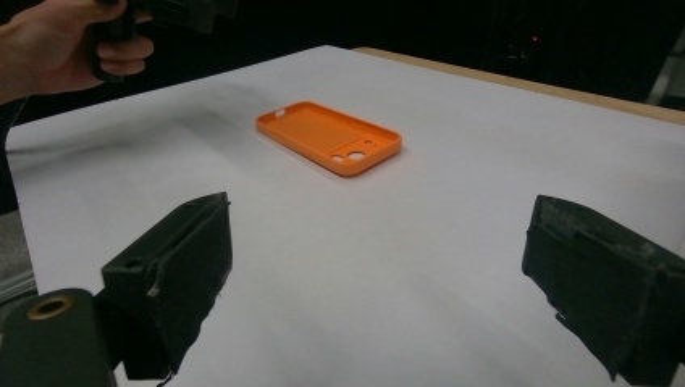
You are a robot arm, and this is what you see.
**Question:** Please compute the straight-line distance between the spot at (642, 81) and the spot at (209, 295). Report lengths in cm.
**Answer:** 187.7

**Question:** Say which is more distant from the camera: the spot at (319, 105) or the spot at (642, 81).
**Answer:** spot at (642, 81)

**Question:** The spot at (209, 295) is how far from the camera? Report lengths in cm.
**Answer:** 7.9

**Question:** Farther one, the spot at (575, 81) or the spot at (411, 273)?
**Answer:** spot at (575, 81)

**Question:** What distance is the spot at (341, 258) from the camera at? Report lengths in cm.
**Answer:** 22.1

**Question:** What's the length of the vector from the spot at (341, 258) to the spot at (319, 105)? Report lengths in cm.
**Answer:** 22.6

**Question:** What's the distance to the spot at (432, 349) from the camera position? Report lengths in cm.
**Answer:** 16.9

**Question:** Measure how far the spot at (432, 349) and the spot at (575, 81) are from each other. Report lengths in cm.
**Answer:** 188.9

